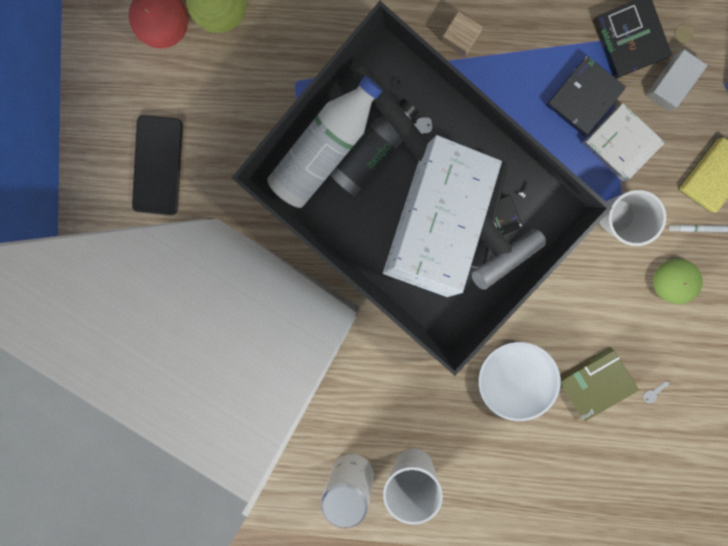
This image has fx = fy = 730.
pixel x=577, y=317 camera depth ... 107 cm
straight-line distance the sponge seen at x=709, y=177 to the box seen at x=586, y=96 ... 20 cm
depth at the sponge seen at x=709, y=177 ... 101 cm
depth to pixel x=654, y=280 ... 103 cm
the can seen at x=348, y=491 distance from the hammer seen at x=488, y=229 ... 41 cm
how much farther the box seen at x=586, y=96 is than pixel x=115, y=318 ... 48 cm
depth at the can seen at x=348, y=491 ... 100 cm
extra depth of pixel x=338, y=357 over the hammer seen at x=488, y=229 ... 16 cm
